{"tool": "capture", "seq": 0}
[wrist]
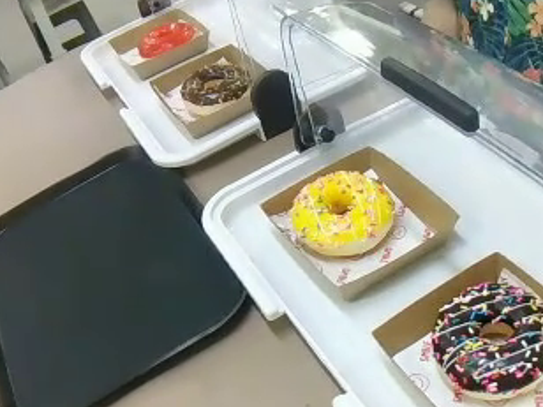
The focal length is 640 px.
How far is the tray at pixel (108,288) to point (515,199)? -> 402 mm.
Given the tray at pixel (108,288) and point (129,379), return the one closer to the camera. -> Point (129,379).
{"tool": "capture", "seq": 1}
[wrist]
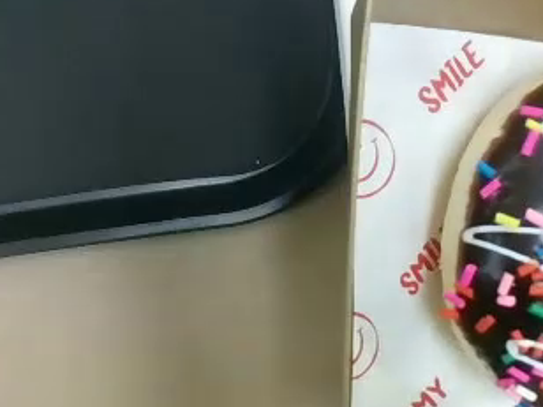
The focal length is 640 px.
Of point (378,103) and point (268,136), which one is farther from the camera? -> Point (268,136).
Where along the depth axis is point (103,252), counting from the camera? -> 214 mm.
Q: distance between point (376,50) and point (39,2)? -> 132 mm.
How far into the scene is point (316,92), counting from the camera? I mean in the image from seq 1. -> 222 mm.
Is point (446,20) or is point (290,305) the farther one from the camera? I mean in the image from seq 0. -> Point (446,20).
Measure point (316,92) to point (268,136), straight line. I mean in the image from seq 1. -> 23 mm.
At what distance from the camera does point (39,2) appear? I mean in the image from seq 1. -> 209 mm.
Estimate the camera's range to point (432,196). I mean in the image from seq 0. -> 553 mm.
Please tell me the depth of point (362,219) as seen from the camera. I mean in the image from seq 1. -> 141 mm.
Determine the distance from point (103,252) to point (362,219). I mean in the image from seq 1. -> 107 mm.
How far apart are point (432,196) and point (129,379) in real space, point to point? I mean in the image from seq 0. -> 308 mm.
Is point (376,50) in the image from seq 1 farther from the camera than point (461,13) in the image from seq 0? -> No.
